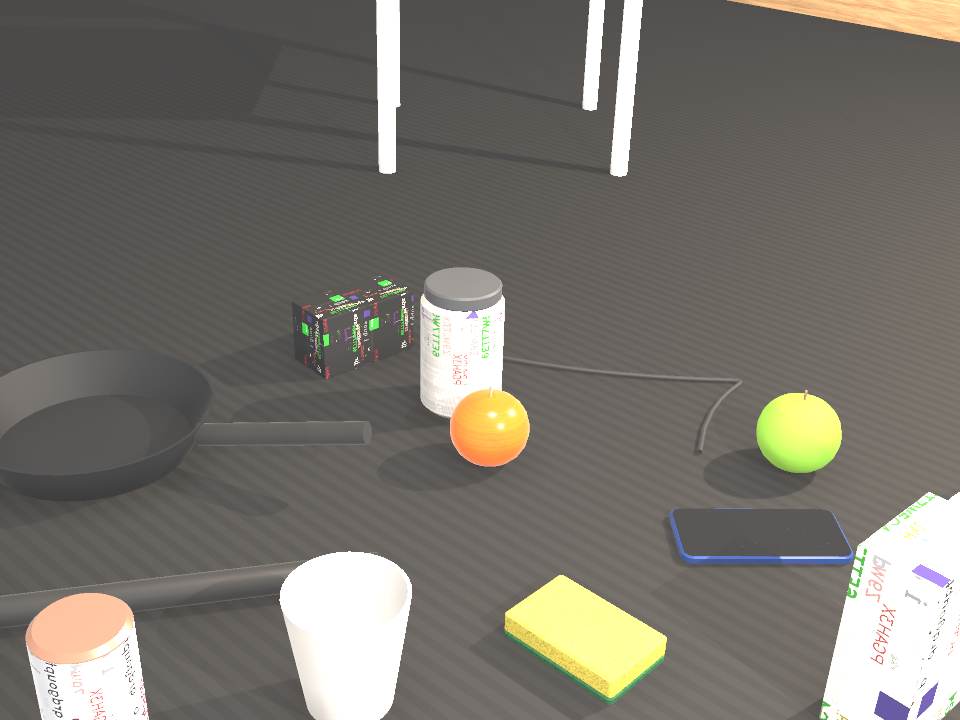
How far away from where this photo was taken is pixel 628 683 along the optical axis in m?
0.860

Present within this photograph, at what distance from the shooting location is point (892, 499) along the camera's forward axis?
3.596 feet

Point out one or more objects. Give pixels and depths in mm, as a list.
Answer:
- phone (759, 536): 1025 mm

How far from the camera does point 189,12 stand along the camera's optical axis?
114.11 inches

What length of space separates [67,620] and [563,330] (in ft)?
2.542

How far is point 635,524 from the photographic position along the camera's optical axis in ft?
3.445

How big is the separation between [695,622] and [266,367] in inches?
22.92

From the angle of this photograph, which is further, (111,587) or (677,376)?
(677,376)

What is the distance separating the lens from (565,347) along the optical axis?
1.353 metres

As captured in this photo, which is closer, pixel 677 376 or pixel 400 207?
pixel 677 376

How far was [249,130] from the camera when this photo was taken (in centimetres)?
205.5

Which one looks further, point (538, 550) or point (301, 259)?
point (301, 259)

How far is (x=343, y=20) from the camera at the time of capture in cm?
286.5

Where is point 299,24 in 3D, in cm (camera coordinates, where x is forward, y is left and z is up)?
(281.2, 44.0, 81.7)

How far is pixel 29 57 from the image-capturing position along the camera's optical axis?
8.085ft

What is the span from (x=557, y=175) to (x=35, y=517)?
109.4cm

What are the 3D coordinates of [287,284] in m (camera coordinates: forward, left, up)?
(1.486, 0.248, 0.097)

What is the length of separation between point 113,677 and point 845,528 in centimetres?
65.3
